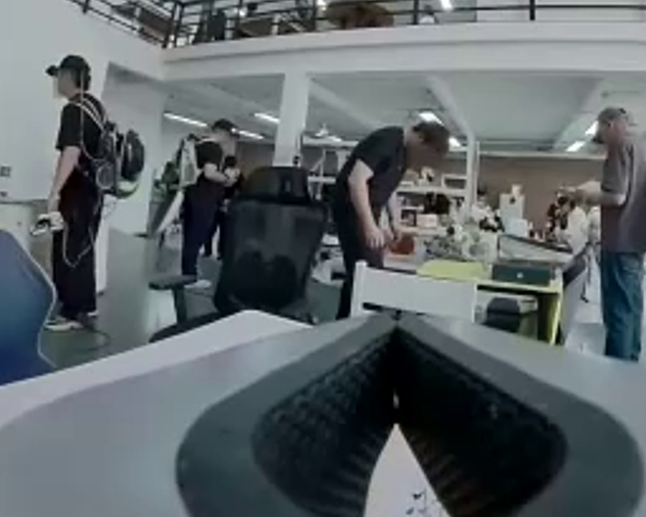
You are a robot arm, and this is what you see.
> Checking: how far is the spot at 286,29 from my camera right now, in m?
4.397 m
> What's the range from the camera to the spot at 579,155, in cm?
551.8 cm
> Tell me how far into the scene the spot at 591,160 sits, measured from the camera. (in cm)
542.6 cm
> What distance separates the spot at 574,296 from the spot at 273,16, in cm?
477.7 cm
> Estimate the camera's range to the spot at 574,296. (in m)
1.531 m
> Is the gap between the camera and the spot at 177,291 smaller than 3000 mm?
Yes
